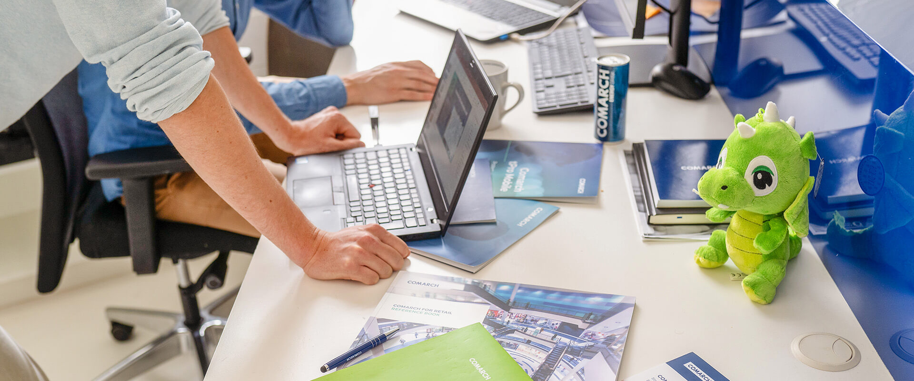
The distance from the camera to the green plush dragon toy comes out to ninety-two centimetres.
Along the camera's viewing axis, the laptop at (403, 167) is one hundred twenty-six centimetres out.
In camera coordinates, pixel (234, 161) has a depth of ninety-nine centimetres.
Seen from the camera, the silver laptop lid lies at a depth of one hundred fifteen centimetres.
The blue brochure at (485, 235) lies at roughly one hundred ten centimetres from the camera.
Between the laptop at (403, 167) and the green plush dragon toy at (759, 199), the distance is fifty-four centimetres.
